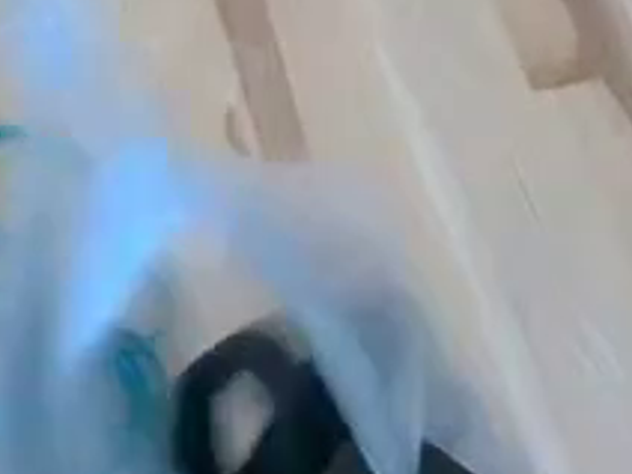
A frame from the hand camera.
point [114, 403] z distance from camera	24.9 centimeters
lens-to-point [67, 70] distance	29.6 centimeters
point [108, 299] depth value	26.2 centimeters
camera depth of point [31, 28]	30.1 centimeters
